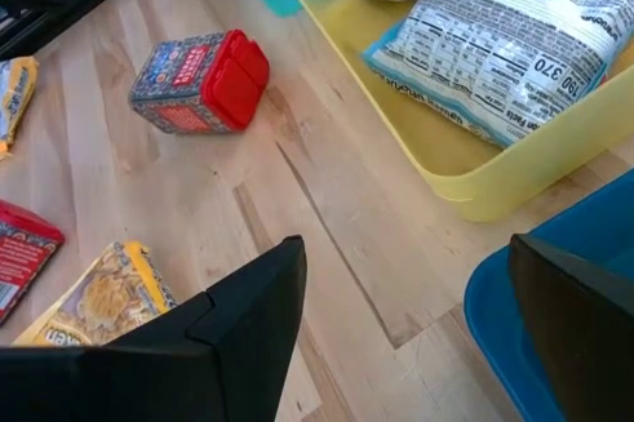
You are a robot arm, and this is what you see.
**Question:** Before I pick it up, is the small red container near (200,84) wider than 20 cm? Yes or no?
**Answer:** No.

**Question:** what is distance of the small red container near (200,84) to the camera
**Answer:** ~28.3 cm.

